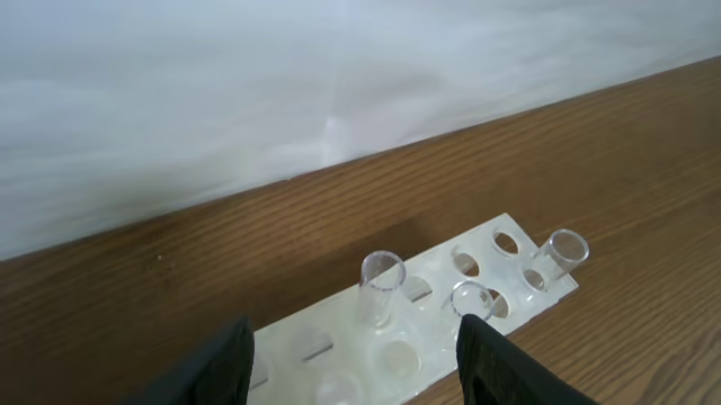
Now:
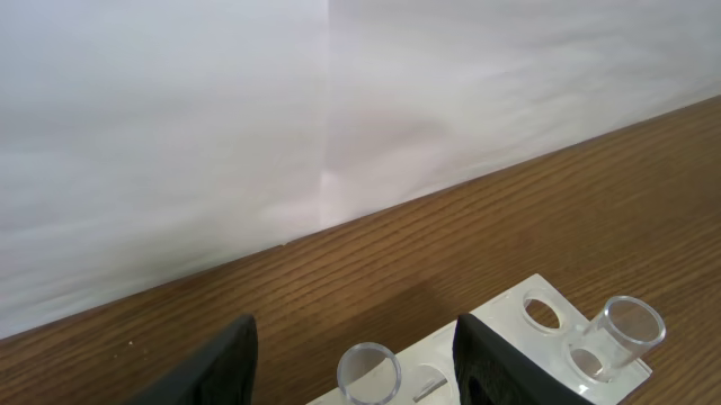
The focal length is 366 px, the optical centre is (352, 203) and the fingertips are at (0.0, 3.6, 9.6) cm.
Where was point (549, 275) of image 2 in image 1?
[515, 217]
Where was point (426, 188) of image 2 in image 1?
[418, 135]
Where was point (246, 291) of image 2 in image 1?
[256, 218]
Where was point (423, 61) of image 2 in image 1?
[427, 20]
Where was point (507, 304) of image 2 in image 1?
[480, 235]
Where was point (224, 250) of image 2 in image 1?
[234, 182]
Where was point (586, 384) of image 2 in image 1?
[532, 293]
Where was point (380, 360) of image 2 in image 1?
[393, 264]
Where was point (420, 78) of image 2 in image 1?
[423, 35]
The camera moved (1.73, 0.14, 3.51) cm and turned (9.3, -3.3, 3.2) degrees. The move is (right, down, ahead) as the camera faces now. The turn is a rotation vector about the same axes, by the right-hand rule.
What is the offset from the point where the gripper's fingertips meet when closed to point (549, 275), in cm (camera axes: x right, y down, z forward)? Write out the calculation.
In image 1: (515, 217)
Lens distortion: small
Corrected for the turn = (515, 217) rotated by (-9.3, 3.3, -3.2) degrees = (546, 268)
Parallax in y = 268 − 275 = -7 px, too small to triangulate
Depth by eye ≈ 28.0 cm
Right of the camera = (x − centre x) × depth ÷ focal length = (549 − 352) × 28.0 ÷ 366 = 15.1 cm
Down from the camera = (y − centre y) × depth ÷ focal length = (275 − 203) × 28.0 ÷ 366 = 5.5 cm
Offset = (right, down, depth) − fingertips = (15.1, 5.5, 28.0) − (0.0, 3.6, 9.6) = (15.1, 1.9, 18.4) cm
Between the fingers? no
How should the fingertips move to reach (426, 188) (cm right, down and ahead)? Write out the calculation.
In image 1: (418, 135)
Lens distortion: small
Corrected for the turn = (418, 135) rotated by (-9.3, 3.3, -3.2) degrees = (436, 191)
Parallax in x = 436 − 426 = 10 px
Pixels from centre = 436 − 352 = 84 px
Depth = (focal length × move right − pixels from centre × move ahead) ÷ parallax = (366 × 1.73 − 84 × 3.51) ÷ 10 = (633.18 − 294.84) ÷ 10 = 338.34 ÷ 10 = 33.8 cm
Right of the camera = (x − centre x) × depth ÷ focal length = (426 − 352) × 33.8 ÷ 366 = 6.8 cm
Down from the camera = (y − centre y) × depth ÷ focal length = (188 − 203) × 33.8 ÷ 366 = -1.4 cm
Offset = (right, down, depth) − fingertips = (6.8, -1.4, 33.8) − (0.0, 3.6, 9.6) = (6.8, -5.0, 24.2) cm
Between the fingers? no
